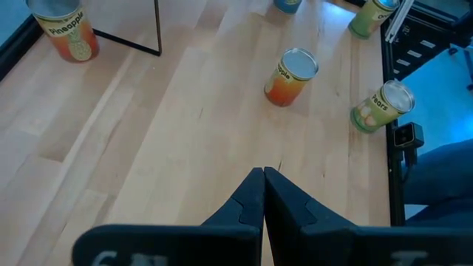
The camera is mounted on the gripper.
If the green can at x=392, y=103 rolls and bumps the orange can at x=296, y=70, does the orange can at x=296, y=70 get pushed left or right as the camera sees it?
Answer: Left.
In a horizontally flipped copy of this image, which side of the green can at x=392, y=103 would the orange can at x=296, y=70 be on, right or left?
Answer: Right.
